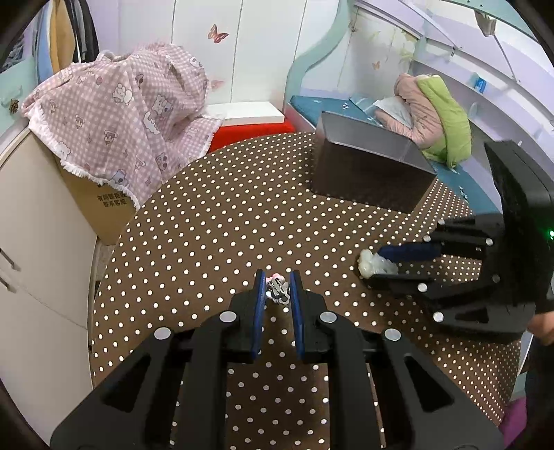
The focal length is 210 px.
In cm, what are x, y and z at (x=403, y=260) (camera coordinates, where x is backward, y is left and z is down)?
(-16.7, -11.6, 3.4)

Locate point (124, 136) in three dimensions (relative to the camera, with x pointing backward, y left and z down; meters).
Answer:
(-0.505, 0.485, -0.275)

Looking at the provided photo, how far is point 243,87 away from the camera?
3.923 ft

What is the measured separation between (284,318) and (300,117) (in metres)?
1.29

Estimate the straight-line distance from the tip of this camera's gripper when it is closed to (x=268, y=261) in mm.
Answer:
46

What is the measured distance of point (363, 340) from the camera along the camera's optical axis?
0.232ft

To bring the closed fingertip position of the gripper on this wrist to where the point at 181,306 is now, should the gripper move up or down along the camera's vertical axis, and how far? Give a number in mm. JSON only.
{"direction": "down", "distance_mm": 28}

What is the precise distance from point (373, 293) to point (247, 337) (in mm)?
136

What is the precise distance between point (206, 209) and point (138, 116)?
0.54m

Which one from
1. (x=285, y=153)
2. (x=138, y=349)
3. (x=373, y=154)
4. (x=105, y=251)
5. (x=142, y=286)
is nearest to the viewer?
(x=138, y=349)

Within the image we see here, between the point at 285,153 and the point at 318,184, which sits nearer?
the point at 318,184

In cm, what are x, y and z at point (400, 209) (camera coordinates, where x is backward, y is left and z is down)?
(-24.0, -15.8, -1.7)

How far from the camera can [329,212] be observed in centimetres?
22.4

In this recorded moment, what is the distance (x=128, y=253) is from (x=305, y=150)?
26.6 cm

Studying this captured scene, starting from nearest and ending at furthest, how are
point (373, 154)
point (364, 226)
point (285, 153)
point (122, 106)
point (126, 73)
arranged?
point (373, 154) → point (364, 226) → point (285, 153) → point (126, 73) → point (122, 106)

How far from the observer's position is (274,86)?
125.4 centimetres

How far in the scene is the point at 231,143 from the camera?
112.3 cm

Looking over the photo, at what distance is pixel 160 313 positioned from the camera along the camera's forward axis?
0.433 ft

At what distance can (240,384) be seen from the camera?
4.32 inches

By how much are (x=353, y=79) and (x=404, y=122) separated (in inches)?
22.64

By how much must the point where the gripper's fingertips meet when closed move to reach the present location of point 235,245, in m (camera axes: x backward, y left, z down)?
(-0.051, 0.036, -0.015)

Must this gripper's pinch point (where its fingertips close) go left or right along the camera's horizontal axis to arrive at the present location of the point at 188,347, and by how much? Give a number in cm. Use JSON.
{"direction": "left", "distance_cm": 3.4}

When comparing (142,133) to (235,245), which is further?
(142,133)

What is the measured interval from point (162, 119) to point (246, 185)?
0.71 meters

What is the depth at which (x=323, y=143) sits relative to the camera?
19.5 cm

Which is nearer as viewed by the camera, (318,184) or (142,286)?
(142,286)

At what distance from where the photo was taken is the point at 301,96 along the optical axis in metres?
1.34
